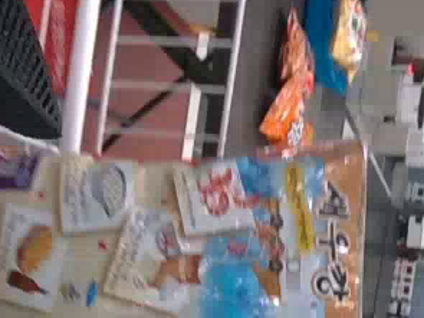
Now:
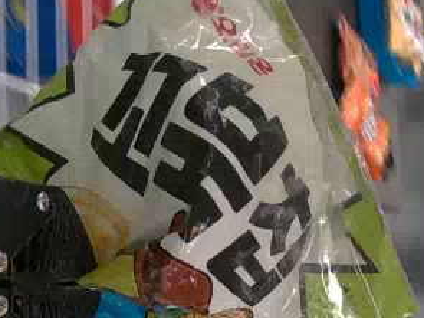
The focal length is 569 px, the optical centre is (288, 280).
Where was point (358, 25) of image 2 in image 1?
[304, 19]
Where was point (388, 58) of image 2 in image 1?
[327, 60]
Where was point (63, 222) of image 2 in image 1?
moved
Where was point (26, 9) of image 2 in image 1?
out of view
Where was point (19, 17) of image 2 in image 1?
out of view
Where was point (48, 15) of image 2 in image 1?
out of view
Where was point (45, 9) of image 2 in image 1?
out of view
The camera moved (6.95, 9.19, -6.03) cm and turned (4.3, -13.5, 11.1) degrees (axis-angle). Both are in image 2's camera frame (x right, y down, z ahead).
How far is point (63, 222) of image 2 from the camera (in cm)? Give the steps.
Same point in image 1: it moved, so can't triangulate
Depth ≈ 15.1 cm
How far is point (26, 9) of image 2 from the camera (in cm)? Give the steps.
Same point in image 1: out of view, so can't triangulate
Depth ≈ 39.8 cm
